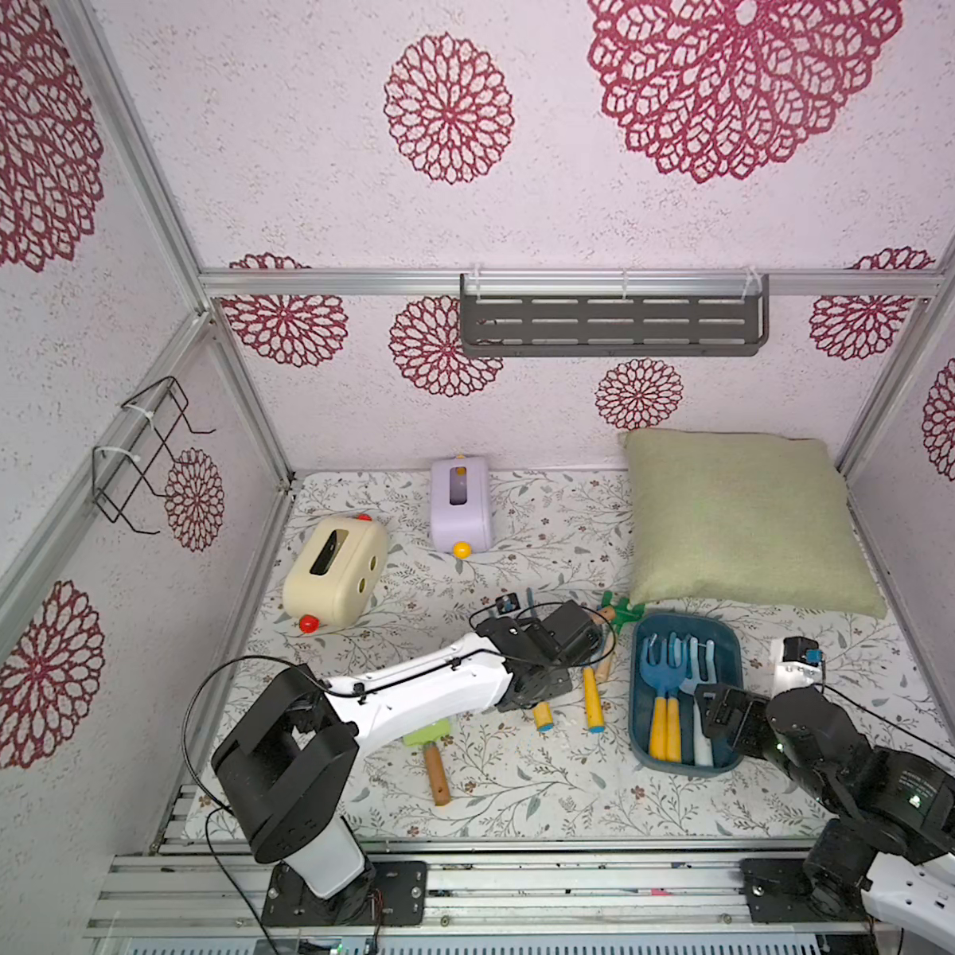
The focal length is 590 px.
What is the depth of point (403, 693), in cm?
50.2
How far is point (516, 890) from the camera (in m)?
0.768
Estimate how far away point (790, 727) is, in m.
0.555
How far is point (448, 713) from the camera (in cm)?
55.5
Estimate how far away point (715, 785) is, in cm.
84.6
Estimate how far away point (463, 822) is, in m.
0.814
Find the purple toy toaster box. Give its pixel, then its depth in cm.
(461, 513), 105.0 cm
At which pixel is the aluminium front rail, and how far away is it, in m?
(528, 886), 0.770 m
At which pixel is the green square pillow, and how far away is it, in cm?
(731, 519), 99.6 cm
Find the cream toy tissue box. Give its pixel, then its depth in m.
(335, 567), 0.970 m
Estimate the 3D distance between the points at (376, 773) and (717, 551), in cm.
62.2
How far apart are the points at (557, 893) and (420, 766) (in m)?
0.251
